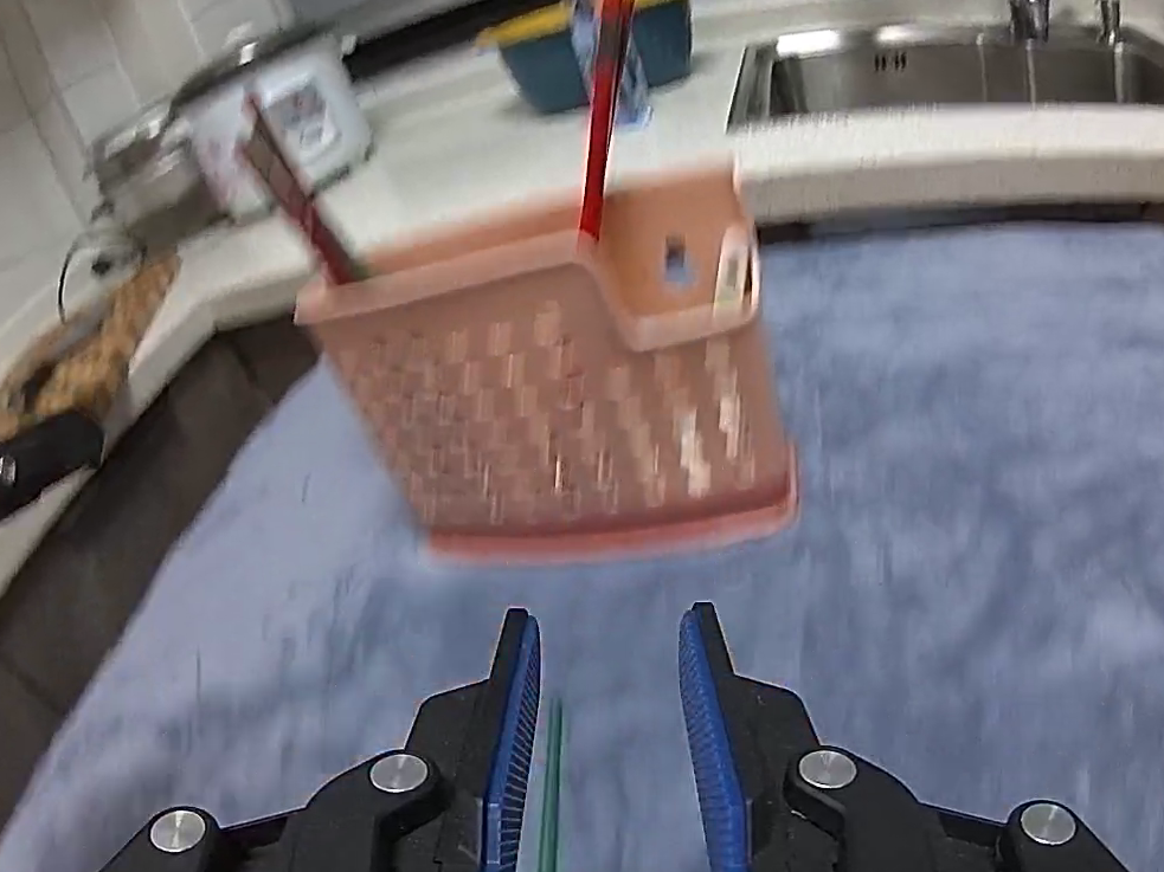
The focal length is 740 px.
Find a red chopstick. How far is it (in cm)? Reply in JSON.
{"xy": [612, 27], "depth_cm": 24.2}
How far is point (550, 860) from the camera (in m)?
0.222
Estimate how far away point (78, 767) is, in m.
0.305
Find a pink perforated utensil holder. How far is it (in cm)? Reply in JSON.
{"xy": [559, 396], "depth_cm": 27.9}
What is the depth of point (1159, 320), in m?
0.328
